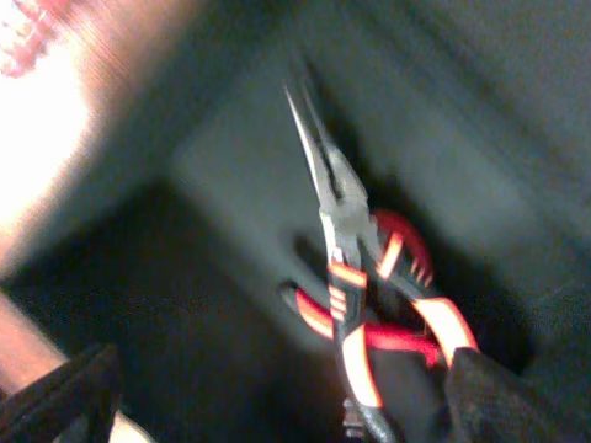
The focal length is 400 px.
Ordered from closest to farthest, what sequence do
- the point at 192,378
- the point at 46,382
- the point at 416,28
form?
the point at 46,382 → the point at 416,28 → the point at 192,378

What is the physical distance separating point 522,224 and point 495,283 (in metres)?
0.030

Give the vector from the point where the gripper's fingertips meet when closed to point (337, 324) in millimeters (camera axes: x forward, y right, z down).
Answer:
(78, 21, 10)

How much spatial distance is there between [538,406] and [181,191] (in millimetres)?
184

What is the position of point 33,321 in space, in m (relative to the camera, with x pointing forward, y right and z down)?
(0.159, -0.107, 0.041)

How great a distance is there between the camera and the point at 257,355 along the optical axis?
0.744 feet

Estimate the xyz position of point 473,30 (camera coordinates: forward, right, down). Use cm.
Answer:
(16.7, 7.4, -7.9)

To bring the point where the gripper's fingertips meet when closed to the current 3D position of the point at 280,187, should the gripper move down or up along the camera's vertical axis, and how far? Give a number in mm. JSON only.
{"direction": "up", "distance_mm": 52}

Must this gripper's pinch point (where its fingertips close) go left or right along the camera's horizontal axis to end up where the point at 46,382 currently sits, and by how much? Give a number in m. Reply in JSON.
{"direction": "left", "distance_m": 0.042}

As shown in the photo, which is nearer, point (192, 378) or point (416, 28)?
point (416, 28)

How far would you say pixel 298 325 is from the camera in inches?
8.55

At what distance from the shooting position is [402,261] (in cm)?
17.0

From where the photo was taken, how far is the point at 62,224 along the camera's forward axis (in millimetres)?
173

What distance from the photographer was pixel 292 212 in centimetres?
20.3

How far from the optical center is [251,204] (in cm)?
20.6

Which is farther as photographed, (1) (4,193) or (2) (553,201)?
(1) (4,193)

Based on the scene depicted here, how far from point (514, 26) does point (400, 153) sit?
0.218ft

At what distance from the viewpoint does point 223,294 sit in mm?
223

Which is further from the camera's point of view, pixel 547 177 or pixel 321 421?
pixel 321 421

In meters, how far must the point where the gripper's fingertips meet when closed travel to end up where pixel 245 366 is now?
0.141

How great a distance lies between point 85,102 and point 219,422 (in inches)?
7.28

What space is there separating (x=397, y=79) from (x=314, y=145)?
1.82 inches

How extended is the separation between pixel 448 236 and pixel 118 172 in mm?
155

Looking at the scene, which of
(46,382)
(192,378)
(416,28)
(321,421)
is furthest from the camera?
(321,421)

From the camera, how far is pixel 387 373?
0.211 meters

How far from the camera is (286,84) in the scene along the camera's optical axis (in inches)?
7.39

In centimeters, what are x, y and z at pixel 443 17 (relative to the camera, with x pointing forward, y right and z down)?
(16.8, 6.2, -8.5)
